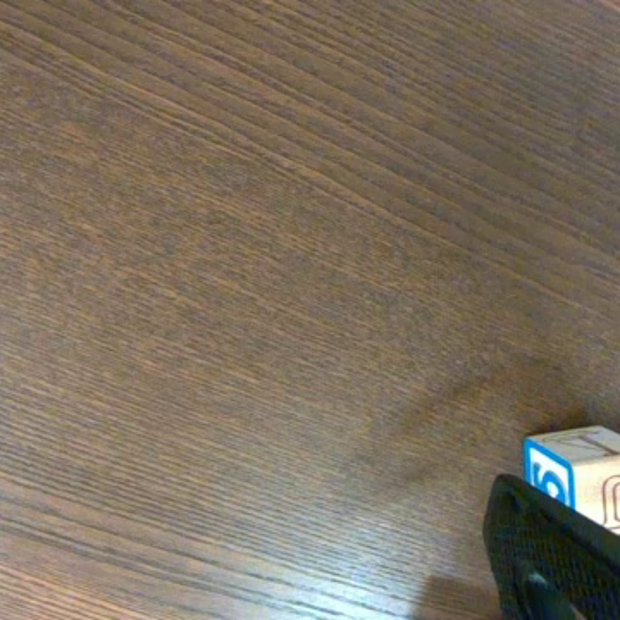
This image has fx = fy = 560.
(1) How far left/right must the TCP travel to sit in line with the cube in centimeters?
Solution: Right: 12.0 centimetres
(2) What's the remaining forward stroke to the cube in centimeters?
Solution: 7.9 centimetres
